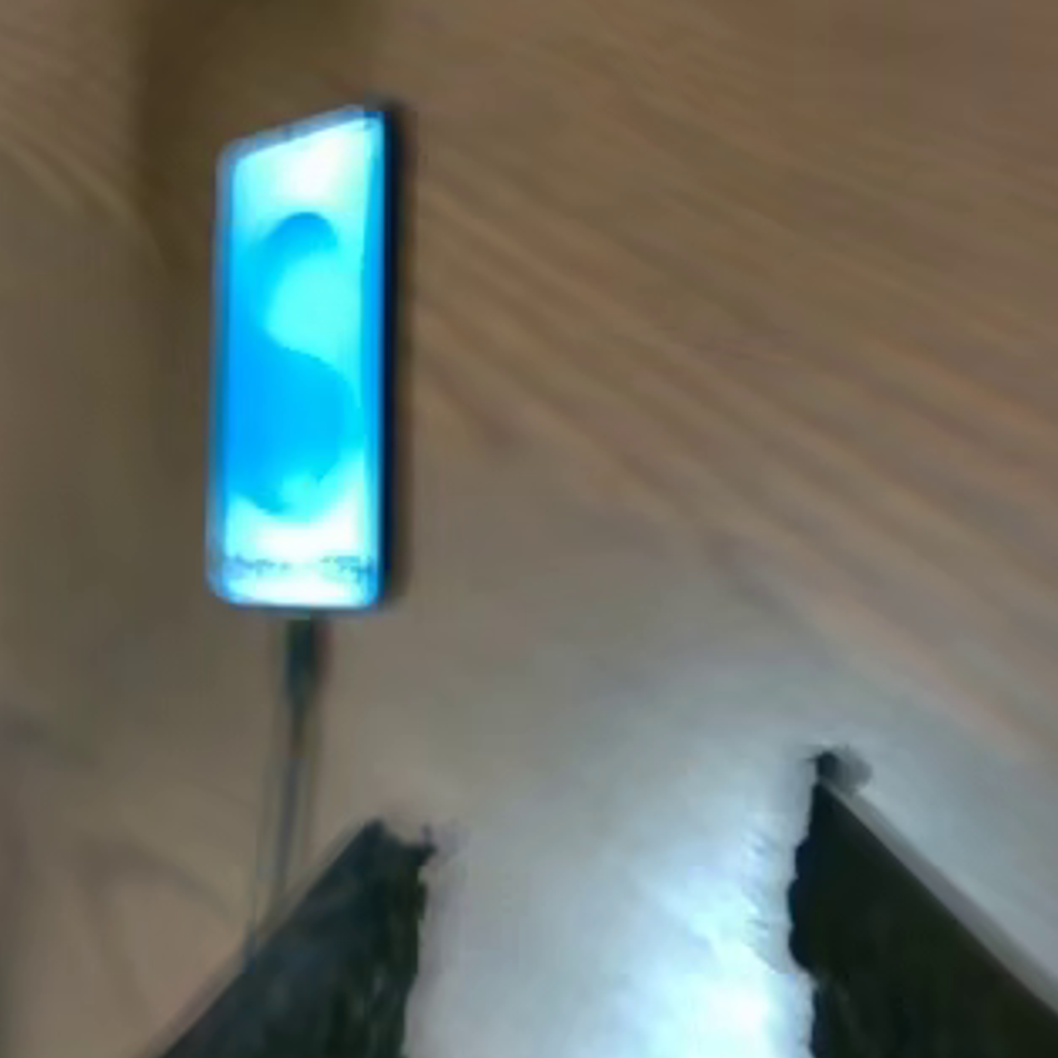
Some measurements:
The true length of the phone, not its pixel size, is 0.158 m.
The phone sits 0.349 m from the camera.
